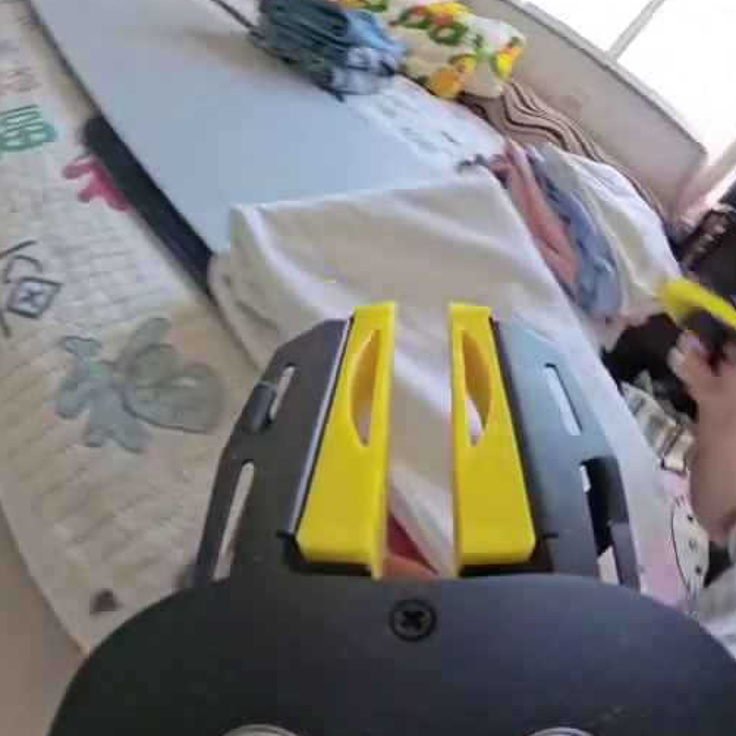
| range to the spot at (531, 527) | 65mm. |
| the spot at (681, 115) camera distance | 1517mm. |
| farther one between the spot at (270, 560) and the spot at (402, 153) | The spot at (402, 153). |
